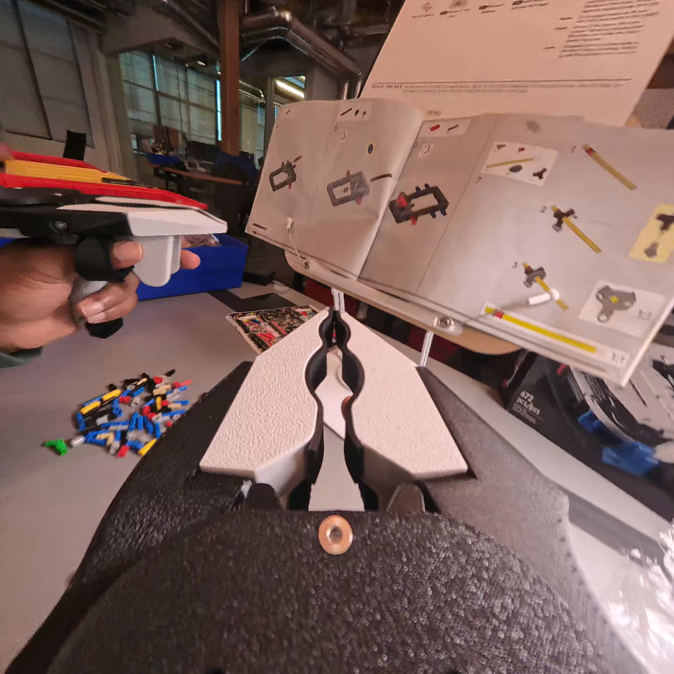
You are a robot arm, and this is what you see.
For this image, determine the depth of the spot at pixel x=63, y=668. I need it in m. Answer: 0.038
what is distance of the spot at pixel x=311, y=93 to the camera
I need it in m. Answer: 4.210
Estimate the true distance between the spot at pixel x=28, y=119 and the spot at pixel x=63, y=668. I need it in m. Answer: 8.183
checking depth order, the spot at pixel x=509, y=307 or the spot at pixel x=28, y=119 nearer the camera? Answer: spot at pixel x=509, y=307
